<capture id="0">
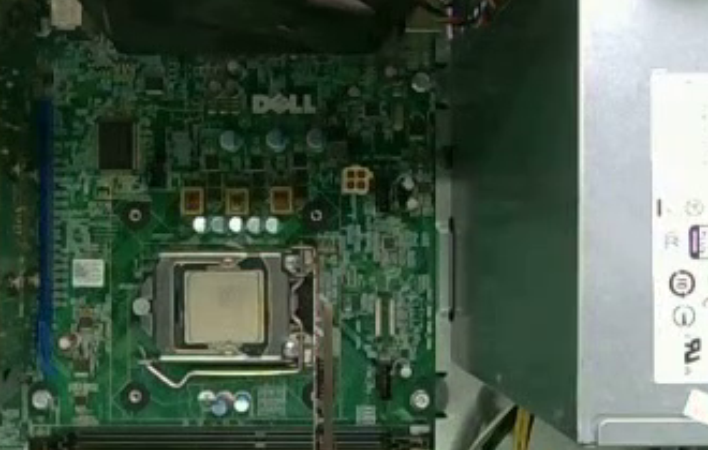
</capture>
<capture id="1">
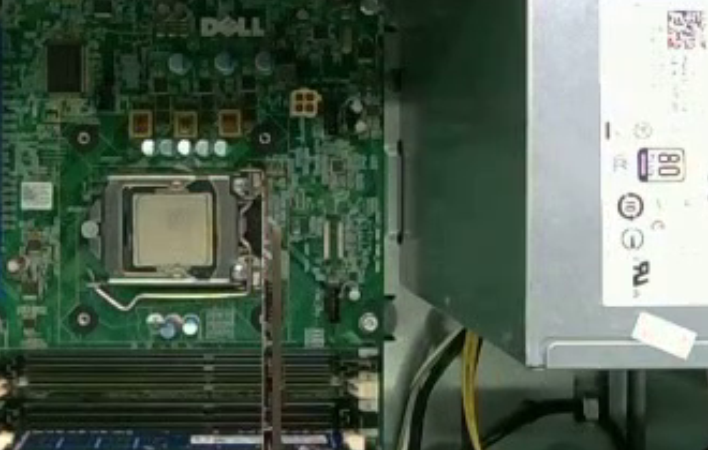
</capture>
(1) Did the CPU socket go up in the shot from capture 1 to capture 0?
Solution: No.
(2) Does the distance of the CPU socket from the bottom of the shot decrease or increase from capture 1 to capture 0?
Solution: Decrease.
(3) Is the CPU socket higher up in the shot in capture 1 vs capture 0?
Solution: Yes.
